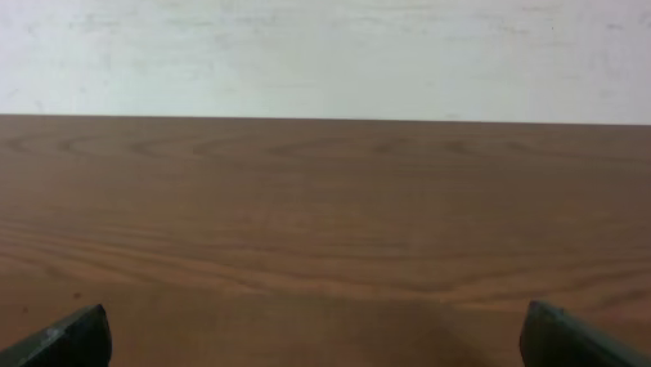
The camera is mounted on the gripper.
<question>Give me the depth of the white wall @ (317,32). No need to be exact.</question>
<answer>around 56 centimetres</answer>
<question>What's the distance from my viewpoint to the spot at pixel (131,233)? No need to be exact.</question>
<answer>around 40 centimetres</answer>
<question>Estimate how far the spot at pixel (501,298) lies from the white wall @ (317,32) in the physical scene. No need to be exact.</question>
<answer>around 40 centimetres</answer>
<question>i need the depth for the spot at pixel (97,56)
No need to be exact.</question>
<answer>around 61 centimetres</answer>
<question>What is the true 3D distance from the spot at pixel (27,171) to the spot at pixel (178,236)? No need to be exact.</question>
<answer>around 27 centimetres</answer>
